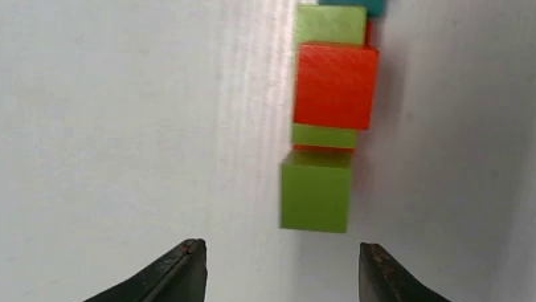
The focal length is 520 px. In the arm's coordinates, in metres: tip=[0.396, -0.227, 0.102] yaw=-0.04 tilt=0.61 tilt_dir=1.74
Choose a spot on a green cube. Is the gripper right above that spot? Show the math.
Green cube: pixel (315, 176)
Going straight down, the gripper lands at: (299, 213)
Gap right in the picture ≈ 0.005 m
Gap up in the picture ≈ 0.014 m
Picture right, in the arm's axes = (cos(yaw), sin(yaw)) = (cos(-0.04), sin(-0.04)) = (0.999, -0.040)
Picture up, in the arm's axes = (-sin(yaw), cos(yaw)) = (0.040, 0.999)
Move = gap right × picture right + gap up × picture up = 0.005 × (0.999, -0.040) + 0.014 × (0.040, 0.999) = (0.006, 0.014) m
New position = tip + move = (0.396, -0.227) + (0.006, 0.014) = (0.402, -0.213) m
Length of the move = √(0.006² + 0.014²) = 0.015 m
Lined up (within 0.02 m)? 0.015 < 0.02, so yes
